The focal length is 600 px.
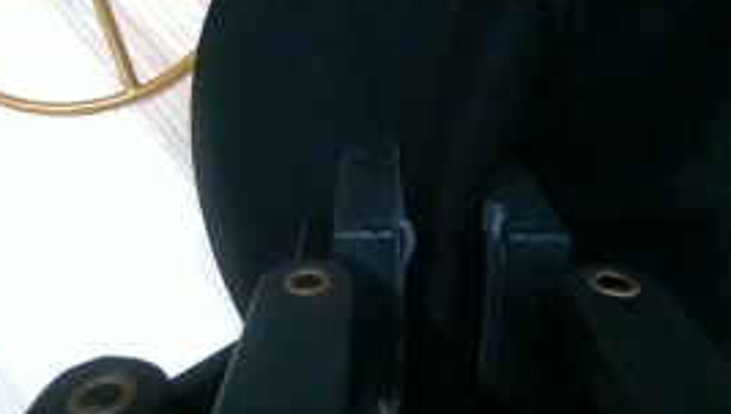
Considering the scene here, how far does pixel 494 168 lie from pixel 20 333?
23.1 centimetres

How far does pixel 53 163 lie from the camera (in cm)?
25.4

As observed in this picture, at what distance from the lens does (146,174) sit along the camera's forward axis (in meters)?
0.256

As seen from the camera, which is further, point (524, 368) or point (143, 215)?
point (143, 215)

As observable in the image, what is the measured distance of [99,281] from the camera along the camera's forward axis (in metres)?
0.251

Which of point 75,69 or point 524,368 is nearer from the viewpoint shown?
point 524,368

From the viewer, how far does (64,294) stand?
0.817ft

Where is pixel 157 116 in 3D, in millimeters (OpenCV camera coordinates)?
(-91, -40, 259)

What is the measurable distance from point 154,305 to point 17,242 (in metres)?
0.063

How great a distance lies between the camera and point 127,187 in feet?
0.837

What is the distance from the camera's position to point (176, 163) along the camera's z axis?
25.8 cm

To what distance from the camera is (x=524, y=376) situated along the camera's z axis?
0.279ft

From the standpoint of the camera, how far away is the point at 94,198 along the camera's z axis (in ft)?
0.832

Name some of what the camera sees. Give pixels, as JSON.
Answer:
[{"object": "brim", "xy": [291, 83]}]

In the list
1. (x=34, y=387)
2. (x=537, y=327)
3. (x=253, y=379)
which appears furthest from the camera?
(x=34, y=387)

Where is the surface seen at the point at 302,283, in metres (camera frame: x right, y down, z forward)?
(-0.008, 0.009, 0.076)

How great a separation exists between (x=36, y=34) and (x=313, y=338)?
0.840 feet
